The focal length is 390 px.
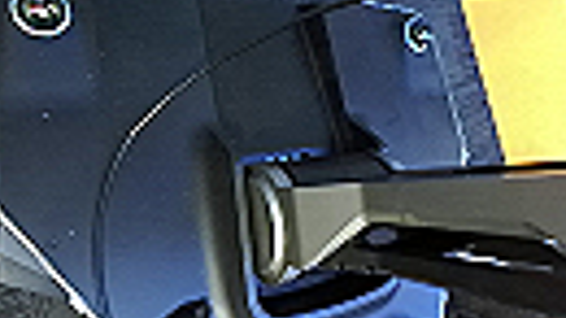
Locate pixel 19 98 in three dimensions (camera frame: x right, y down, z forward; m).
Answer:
(-0.252, -0.058, 0.357)

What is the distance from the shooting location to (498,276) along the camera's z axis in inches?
9.24

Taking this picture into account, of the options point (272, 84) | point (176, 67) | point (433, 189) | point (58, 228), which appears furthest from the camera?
point (272, 84)

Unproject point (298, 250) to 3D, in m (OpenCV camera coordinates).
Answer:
(0.013, 0.082, 0.351)

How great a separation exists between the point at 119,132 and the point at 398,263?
11.56 inches

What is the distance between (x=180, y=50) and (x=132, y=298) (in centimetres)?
27.6

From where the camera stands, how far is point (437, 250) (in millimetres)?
308

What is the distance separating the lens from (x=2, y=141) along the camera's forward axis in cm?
34.3

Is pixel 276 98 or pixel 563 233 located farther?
pixel 276 98

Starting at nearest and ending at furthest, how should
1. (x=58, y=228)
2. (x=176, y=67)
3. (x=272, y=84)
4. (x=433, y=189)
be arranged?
(x=433, y=189) < (x=58, y=228) < (x=176, y=67) < (x=272, y=84)

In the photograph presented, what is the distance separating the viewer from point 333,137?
56.5cm

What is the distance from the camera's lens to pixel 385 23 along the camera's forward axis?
2.062 ft

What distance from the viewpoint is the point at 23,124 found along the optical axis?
1.165ft

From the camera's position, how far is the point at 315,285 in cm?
48.9

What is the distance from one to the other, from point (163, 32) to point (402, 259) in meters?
0.35

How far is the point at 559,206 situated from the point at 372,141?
359 mm

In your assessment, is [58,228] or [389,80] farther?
[389,80]

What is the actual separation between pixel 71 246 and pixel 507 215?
350mm

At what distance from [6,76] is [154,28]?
0.16 metres

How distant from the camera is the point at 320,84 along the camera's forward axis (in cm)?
57.6

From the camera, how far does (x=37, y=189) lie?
1.147 ft

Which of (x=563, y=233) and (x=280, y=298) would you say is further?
(x=280, y=298)

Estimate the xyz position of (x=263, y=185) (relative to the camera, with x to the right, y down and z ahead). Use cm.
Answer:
(-2.0, 2.6, 38.3)
